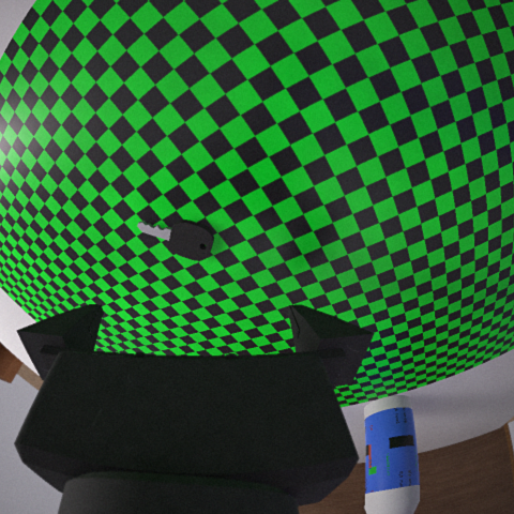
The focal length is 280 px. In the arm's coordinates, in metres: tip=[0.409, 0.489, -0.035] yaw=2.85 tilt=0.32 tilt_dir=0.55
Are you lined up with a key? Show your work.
Key: at (184, 238)
Where the gripper would land: (206, 274)
Error right in the picture ≈ -0.011 m
Error up in the picture ≈ 0.028 m
Picture right, in the arm's axes = (cos(yaw), sin(yaw)) = (cos(2.85), sin(2.85)) = (-0.958, 0.287)
Picture up, in the arm's axes = (-sin(yaw), cos(yaw)) = (-0.287, -0.958)
Move = error right · picture right + error up · picture up = -0.011 · (-0.958, 0.287) + 0.028 · (-0.287, -0.958) = (0.003, -0.030) m
New position = tip + move = (0.409, 0.489) + (0.003, -0.030) = (0.412, 0.459) m
Distance to move = √(0.003² + (-0.030)²) = 0.030 m
Lined up (within 0.02 m)? 0.030 ≥ 0.02, so no
